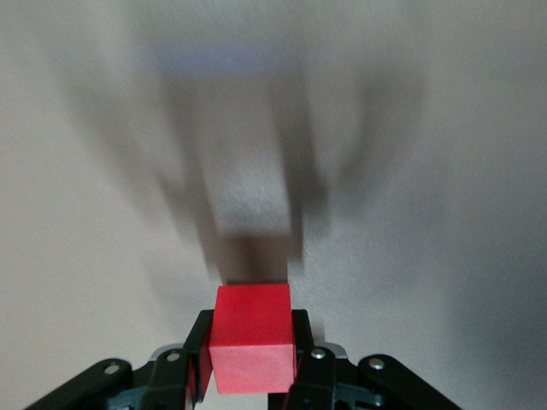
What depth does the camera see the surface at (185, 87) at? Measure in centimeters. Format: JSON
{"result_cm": 13.0}
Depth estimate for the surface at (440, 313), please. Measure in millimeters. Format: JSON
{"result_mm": 195}
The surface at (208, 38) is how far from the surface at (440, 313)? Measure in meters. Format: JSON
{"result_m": 0.191}
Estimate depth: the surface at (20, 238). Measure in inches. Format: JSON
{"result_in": 6.4}
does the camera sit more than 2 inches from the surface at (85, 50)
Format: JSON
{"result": true}
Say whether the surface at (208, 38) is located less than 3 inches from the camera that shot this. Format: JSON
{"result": false}
